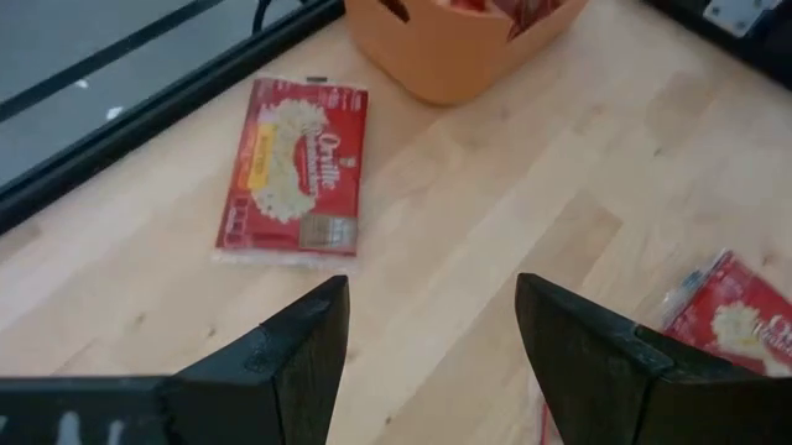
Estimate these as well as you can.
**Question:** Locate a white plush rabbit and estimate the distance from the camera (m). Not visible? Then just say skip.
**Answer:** skip

